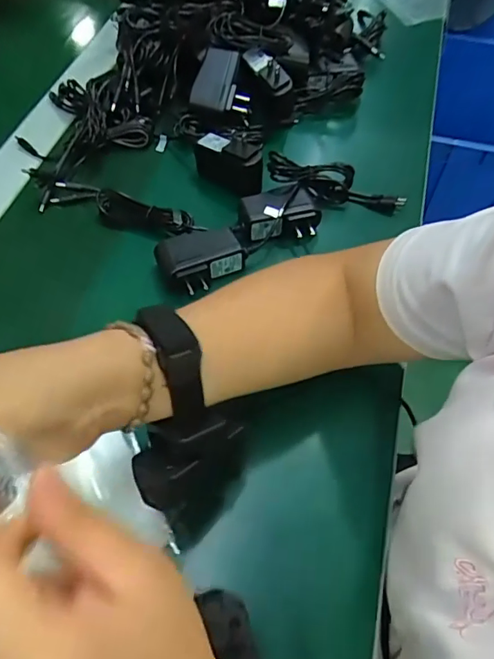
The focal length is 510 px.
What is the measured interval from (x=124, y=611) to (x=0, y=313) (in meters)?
0.397

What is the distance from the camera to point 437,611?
0.243 m

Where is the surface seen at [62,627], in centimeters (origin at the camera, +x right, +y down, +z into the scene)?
(-5.4, 8.7, 14.8)

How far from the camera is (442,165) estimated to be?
0.965m

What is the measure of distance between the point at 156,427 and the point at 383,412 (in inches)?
7.04

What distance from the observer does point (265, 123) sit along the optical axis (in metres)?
0.558

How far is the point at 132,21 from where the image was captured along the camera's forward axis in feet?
1.927

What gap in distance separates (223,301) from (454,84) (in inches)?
43.92

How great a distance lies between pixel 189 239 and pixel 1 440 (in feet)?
0.905

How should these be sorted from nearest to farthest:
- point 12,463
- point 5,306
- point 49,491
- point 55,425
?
point 49,491, point 12,463, point 55,425, point 5,306

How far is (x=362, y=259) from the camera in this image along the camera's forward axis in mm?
355

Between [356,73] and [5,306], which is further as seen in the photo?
[356,73]

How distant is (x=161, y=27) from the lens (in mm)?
573

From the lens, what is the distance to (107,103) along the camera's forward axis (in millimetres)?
537

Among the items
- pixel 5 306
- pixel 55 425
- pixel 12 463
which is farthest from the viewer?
pixel 5 306

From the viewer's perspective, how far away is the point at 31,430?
0.719 ft

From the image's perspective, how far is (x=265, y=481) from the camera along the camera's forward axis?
0.379 meters

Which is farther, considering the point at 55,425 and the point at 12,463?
the point at 55,425

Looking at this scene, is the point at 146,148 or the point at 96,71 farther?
the point at 96,71

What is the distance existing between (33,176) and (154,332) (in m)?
0.304

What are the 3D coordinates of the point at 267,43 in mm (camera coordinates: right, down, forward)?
(22, -304, 538)

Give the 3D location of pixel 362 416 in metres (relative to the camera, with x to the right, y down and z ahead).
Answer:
(0.086, 0.065, 0.377)

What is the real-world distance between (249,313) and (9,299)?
0.280 m
